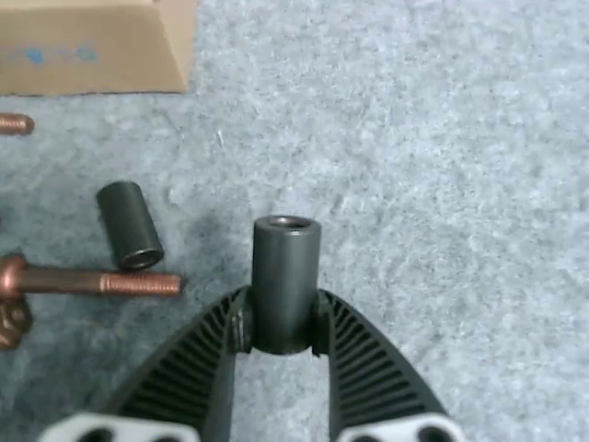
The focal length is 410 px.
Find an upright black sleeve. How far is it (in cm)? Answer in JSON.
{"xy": [286, 271], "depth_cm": 11.3}
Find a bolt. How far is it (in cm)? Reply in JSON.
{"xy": [97, 281], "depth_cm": 16.4}
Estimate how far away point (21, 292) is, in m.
0.162
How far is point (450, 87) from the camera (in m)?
0.209
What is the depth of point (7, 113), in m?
0.197
